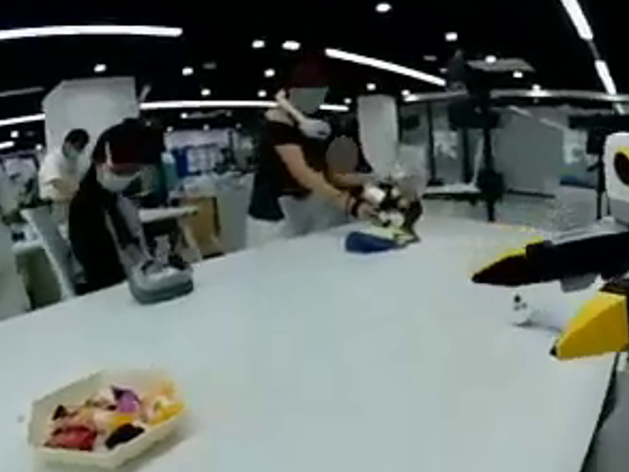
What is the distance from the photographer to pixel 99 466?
0.138m

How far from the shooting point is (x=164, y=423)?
0.491 ft

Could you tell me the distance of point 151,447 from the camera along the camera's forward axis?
14.6 centimetres

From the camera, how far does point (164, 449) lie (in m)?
0.145
